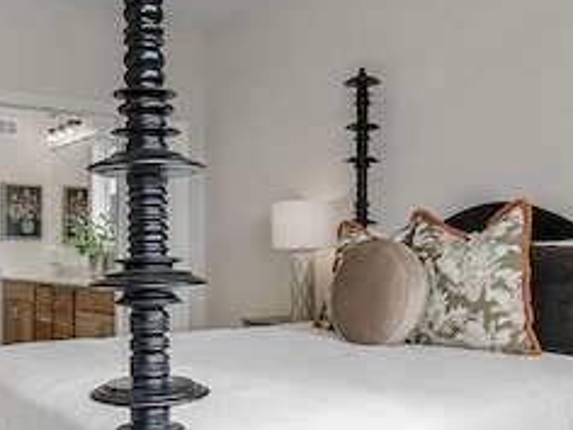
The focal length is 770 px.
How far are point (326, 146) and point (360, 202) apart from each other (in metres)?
0.49

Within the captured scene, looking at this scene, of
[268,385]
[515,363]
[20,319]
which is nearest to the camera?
[268,385]

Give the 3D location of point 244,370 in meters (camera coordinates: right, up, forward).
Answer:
(-0.12, -0.43, 2.14)

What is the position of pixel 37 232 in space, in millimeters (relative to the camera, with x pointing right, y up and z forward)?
(-2321, -159, 6958)

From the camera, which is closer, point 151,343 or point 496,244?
point 151,343

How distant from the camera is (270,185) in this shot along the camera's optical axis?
4.66m

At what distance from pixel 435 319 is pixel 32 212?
5.11 meters

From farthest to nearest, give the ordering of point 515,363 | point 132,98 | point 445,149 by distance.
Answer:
1. point 445,149
2. point 515,363
3. point 132,98

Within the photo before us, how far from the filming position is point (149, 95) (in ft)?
3.87

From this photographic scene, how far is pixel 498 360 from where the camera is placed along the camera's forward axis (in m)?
2.34

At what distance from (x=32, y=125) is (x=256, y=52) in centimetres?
303

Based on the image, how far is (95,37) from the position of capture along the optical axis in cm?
472

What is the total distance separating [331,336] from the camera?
299 centimetres

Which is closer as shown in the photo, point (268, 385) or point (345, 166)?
point (268, 385)

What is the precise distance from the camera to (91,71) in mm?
4693

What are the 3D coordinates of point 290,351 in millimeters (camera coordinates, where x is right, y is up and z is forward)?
(4, -448, 2551)

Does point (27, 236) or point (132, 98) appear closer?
point (132, 98)

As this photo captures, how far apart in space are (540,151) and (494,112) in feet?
0.94

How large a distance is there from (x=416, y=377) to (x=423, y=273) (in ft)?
2.35

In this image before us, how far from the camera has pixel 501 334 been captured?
2534 mm

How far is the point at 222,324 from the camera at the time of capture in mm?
4976

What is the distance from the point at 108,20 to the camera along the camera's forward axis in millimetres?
4793

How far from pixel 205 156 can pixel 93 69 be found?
953mm
